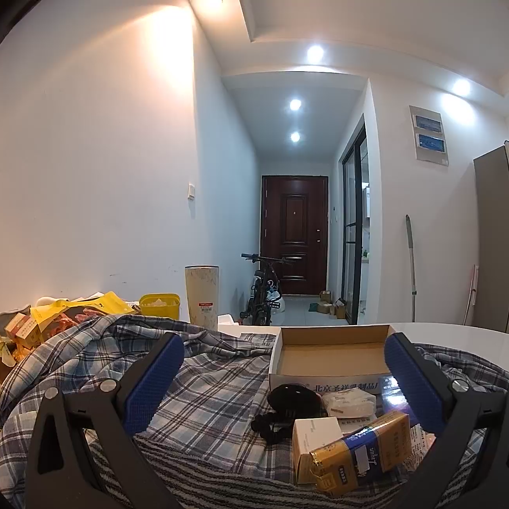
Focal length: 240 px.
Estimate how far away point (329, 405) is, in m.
0.233
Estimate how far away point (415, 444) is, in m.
0.154
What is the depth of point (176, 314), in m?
0.496
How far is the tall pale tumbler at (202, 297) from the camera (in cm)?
54.8
